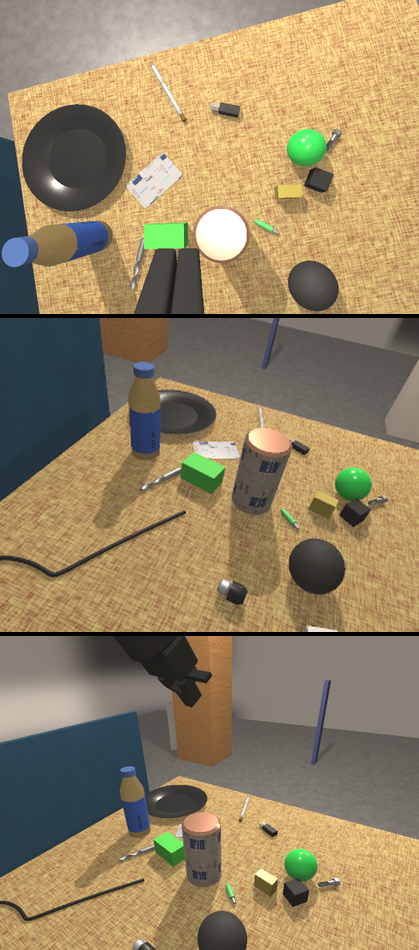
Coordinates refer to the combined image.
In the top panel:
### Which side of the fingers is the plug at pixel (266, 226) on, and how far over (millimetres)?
101 millimetres right

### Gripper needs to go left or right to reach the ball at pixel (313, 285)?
right

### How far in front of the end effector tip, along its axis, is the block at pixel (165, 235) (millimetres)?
roughly 214 millimetres

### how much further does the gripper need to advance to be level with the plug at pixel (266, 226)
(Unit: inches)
roughly 9.1 inches

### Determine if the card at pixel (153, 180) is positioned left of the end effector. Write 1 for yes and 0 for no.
1

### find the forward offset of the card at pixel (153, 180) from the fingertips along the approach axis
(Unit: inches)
roughly 11.7 inches

